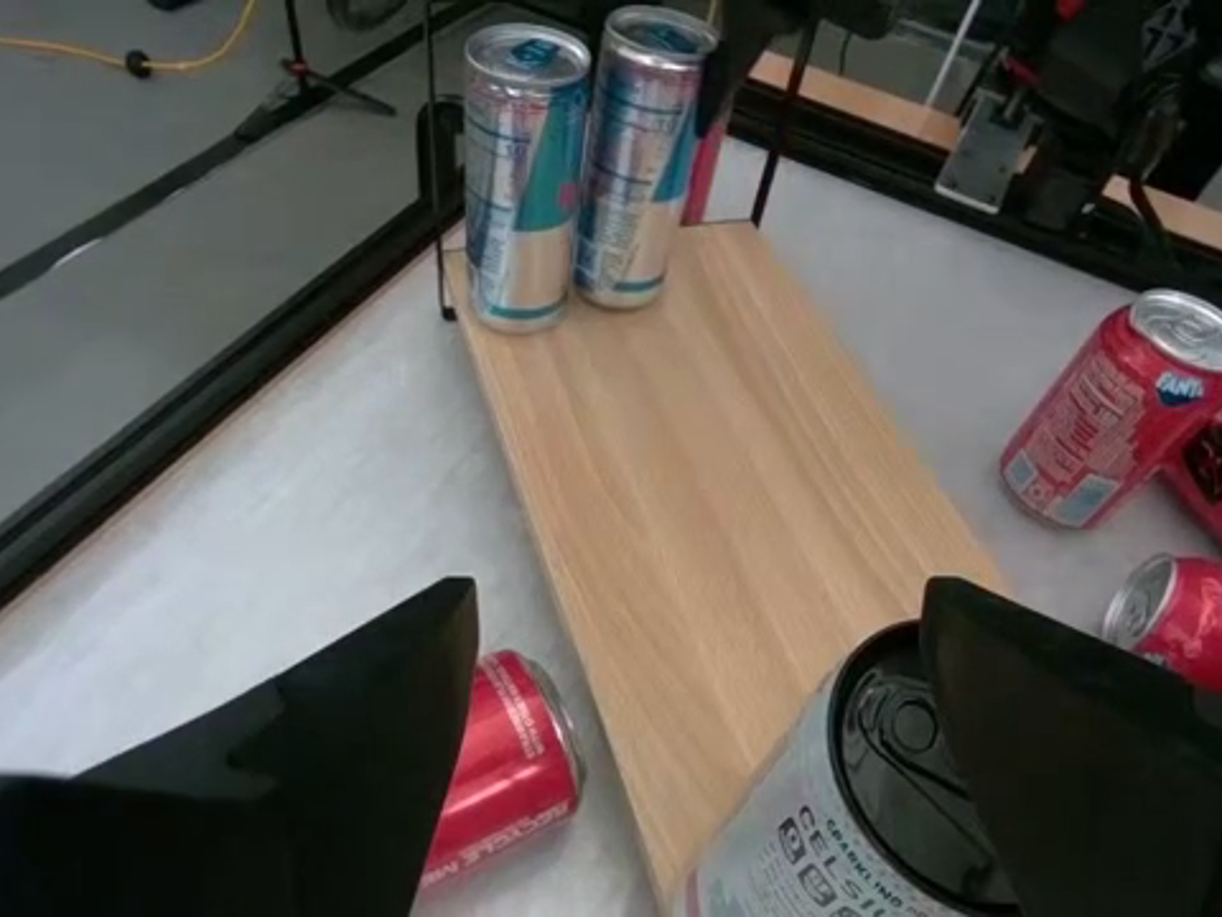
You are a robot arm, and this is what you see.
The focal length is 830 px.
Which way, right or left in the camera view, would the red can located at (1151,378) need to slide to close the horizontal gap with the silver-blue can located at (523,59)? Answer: Left
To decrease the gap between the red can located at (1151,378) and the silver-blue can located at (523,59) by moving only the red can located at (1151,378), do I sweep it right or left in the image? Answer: Left
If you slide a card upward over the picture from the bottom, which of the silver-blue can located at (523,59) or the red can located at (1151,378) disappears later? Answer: The silver-blue can
